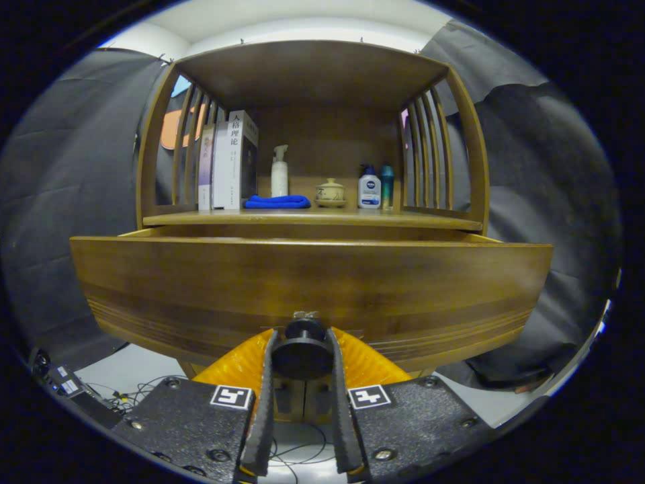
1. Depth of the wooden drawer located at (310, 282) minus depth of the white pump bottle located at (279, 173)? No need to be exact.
-40 cm.
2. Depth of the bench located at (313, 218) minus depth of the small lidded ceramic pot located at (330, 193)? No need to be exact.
-26 cm.
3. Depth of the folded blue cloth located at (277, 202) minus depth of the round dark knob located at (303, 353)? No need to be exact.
36 cm.
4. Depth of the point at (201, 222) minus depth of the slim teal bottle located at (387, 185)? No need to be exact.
-31 cm.
